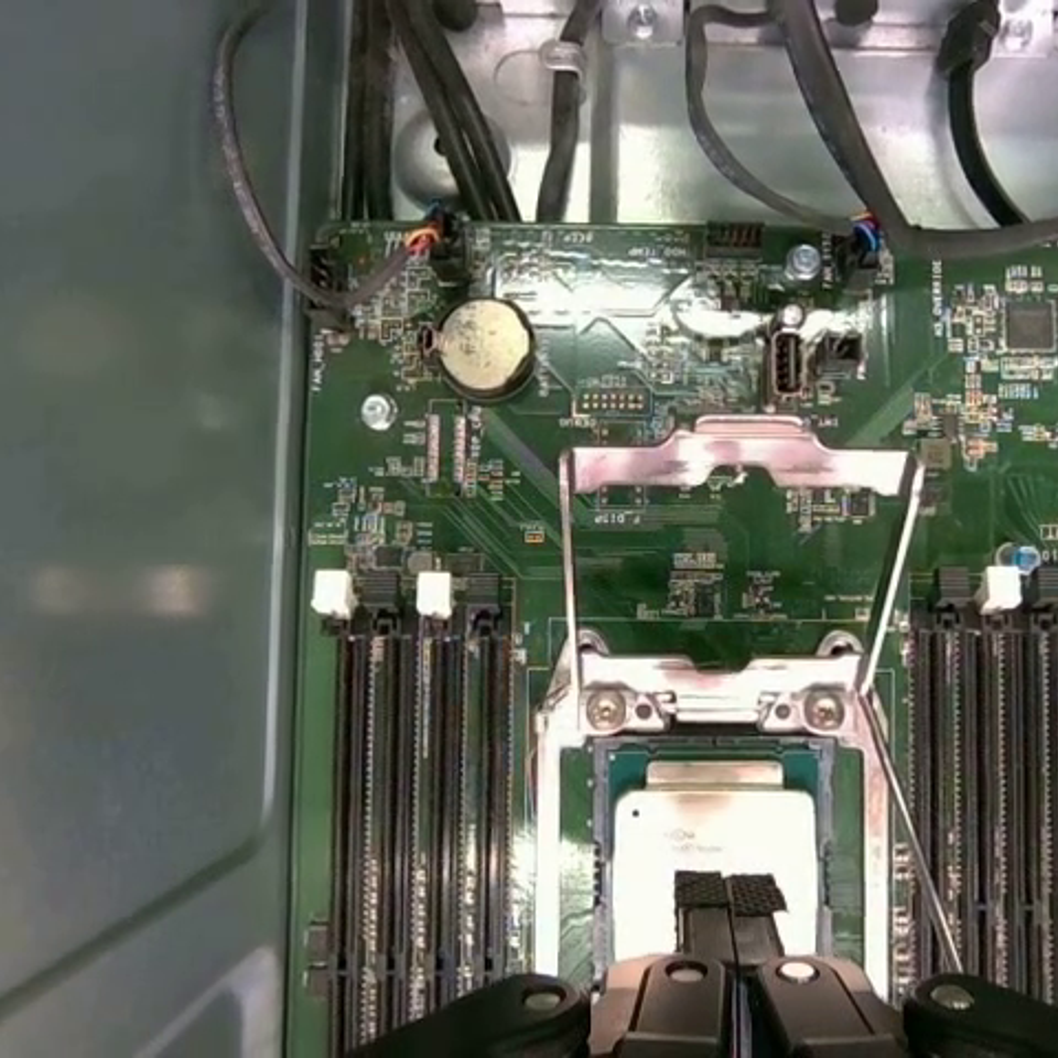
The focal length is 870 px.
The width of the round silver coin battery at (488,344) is 22 millimeters.
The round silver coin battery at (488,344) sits 189 millimeters from the camera.
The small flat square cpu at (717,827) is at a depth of 181 millimeters.
